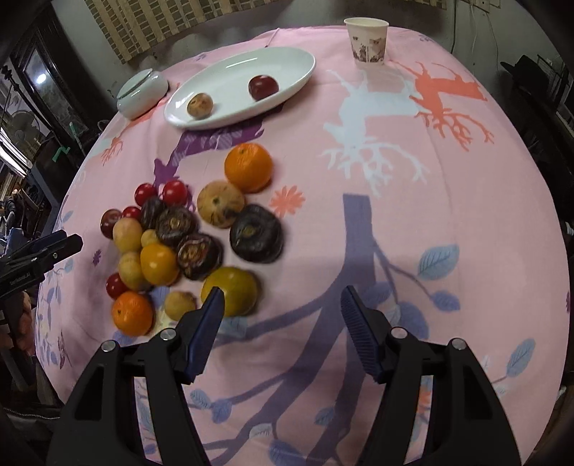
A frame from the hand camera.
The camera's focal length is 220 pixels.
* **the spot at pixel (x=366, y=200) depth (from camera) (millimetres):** 180
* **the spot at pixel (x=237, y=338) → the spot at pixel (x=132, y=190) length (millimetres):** 265
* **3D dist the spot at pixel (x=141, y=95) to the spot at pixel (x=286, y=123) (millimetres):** 378
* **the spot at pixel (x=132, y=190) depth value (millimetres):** 268
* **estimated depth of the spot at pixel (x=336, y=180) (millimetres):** 194
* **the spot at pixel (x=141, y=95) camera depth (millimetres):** 339
